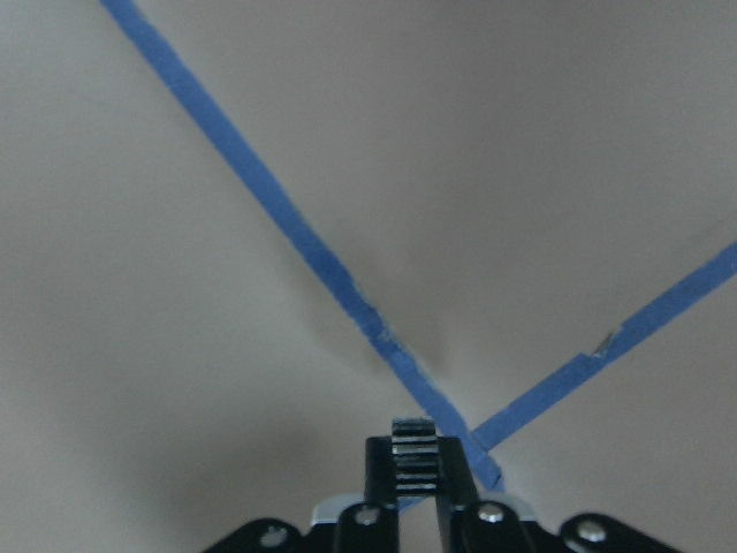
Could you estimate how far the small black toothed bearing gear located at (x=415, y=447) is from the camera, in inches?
5.9
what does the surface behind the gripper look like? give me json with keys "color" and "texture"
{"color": "plain greyish white", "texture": "smooth"}
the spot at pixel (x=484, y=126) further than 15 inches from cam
no
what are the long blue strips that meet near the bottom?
strips of blue tape
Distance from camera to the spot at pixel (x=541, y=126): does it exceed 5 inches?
yes
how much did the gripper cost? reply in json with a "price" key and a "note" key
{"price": null, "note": "can't tell the price from a photo"}
